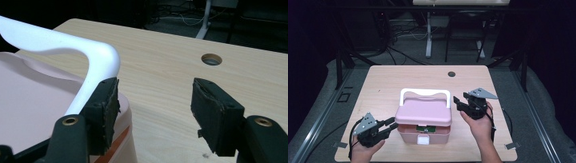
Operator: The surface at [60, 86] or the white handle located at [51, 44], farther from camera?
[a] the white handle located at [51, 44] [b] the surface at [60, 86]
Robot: b
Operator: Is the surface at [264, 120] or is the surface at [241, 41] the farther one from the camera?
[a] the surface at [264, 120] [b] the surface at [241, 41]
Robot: b
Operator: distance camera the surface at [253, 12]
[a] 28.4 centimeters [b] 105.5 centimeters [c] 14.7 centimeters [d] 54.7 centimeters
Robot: b
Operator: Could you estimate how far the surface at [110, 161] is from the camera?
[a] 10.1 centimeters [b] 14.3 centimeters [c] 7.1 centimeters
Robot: b
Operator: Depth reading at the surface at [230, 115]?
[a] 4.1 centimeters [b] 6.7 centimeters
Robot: b
